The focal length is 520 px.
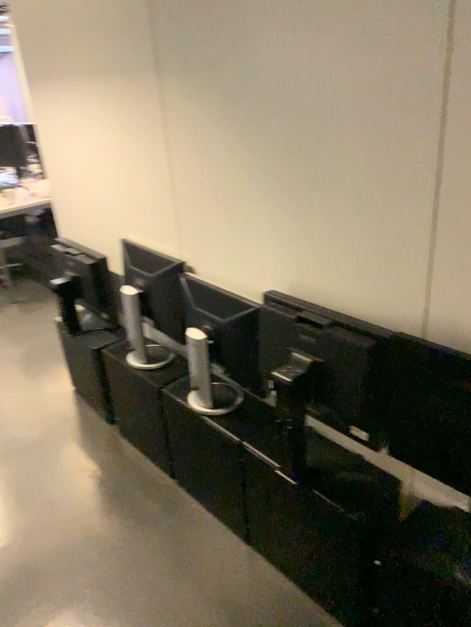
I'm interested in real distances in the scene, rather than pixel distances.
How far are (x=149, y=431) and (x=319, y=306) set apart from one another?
109 centimetres

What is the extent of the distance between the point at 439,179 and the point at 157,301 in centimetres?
120

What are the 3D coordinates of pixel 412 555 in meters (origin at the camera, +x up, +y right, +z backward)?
(-0.60, 0.43, -1.26)

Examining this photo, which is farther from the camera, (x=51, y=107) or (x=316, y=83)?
(x=51, y=107)

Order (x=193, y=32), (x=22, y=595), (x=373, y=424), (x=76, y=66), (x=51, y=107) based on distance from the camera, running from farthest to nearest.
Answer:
(x=51, y=107)
(x=76, y=66)
(x=22, y=595)
(x=193, y=32)
(x=373, y=424)

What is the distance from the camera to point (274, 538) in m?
1.73

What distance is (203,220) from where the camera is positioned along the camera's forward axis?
1800 mm

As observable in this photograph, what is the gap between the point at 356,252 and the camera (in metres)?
1.35

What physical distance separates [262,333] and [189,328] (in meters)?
0.34

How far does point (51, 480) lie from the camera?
2248mm

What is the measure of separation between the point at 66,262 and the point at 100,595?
1.74 meters

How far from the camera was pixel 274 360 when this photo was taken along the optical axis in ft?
4.99

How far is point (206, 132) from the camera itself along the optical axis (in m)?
1.64

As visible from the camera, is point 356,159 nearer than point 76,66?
Yes

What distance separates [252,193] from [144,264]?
0.69 meters

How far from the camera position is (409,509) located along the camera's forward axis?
1.42 m

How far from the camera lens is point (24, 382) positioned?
3021 millimetres

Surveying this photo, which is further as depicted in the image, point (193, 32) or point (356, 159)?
point (193, 32)

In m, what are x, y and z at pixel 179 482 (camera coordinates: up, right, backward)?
(-0.73, -0.23, -2.17)

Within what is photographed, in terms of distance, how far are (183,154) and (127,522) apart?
4.54 ft

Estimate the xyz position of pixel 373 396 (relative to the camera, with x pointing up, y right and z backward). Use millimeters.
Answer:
(-232, 356, -1344)

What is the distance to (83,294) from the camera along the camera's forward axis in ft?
8.07

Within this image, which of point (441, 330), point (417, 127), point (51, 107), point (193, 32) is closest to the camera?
point (417, 127)
